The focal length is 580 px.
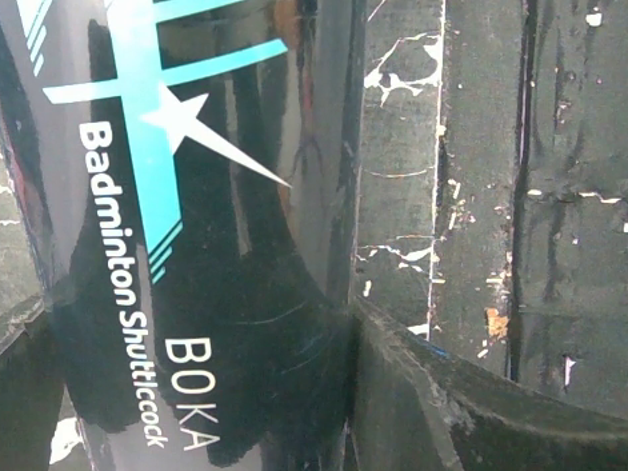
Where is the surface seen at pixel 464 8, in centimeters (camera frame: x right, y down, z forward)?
(6.7, -10.3, 27.8)

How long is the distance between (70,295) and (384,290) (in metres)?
0.191

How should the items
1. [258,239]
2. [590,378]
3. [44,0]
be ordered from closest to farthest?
[44,0] < [258,239] < [590,378]

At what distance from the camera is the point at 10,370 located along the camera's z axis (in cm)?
9.7

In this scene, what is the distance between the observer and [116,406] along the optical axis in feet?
0.337

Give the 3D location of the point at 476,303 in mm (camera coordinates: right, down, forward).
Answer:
(70, 30, 271)

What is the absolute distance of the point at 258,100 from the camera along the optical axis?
79mm

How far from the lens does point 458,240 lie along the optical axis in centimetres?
27.3

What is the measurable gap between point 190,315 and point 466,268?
0.656ft

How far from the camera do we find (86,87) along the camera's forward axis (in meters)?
0.073

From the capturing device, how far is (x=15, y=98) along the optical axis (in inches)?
3.01

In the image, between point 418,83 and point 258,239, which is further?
point 418,83

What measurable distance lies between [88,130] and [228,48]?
0.072ft

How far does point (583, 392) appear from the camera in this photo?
0.263 m

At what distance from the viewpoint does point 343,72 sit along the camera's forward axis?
0.292 feet

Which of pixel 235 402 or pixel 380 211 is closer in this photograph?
pixel 235 402

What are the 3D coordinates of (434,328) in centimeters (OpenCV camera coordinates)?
(5.2, 4.2, 27.0)

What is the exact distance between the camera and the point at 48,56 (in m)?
0.071

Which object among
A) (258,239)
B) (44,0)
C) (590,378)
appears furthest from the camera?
(590,378)

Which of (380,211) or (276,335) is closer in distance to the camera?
(276,335)

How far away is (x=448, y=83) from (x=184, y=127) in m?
0.223

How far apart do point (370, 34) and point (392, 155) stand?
0.058m
